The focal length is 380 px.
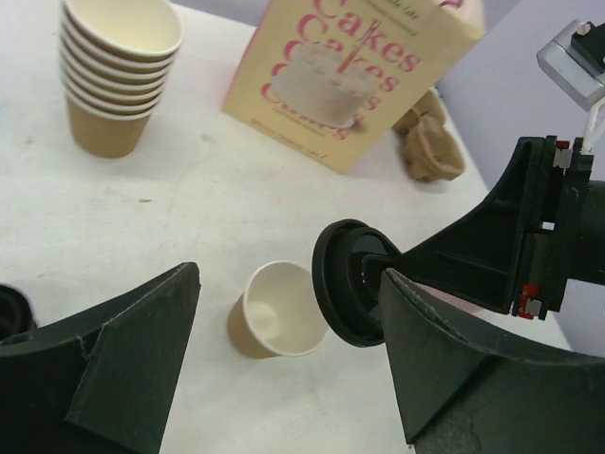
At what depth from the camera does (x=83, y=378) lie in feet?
0.236

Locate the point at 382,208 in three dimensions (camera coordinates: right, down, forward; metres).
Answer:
(0.129, -0.030, 0.607)

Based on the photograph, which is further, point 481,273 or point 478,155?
point 478,155

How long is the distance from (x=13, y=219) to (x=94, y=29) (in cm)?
19.1

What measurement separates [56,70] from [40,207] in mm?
181

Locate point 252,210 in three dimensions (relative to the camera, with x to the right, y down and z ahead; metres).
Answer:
(-0.064, -0.021, 0.476)

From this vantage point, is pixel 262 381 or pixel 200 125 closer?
pixel 262 381

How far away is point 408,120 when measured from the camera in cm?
70.3

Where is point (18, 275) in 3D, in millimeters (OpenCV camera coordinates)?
(-248, 43, 320)

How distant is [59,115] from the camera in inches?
15.93

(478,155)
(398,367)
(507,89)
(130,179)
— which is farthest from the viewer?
(478,155)

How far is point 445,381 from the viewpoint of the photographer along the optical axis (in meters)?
0.079

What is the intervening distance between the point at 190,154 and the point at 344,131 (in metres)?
0.209

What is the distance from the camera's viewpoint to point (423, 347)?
0.095 meters

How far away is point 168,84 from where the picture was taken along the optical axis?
1.648 ft

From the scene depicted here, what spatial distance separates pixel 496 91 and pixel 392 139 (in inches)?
13.49

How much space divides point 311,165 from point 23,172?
0.358 metres

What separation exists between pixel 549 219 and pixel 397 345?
0.140 meters

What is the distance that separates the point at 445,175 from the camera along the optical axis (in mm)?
652

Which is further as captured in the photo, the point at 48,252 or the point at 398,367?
the point at 48,252

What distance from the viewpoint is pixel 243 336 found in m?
0.345

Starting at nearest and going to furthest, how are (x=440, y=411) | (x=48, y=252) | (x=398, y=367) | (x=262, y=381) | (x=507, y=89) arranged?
(x=440, y=411), (x=398, y=367), (x=48, y=252), (x=262, y=381), (x=507, y=89)

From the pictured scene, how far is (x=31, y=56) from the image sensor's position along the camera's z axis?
0.420m
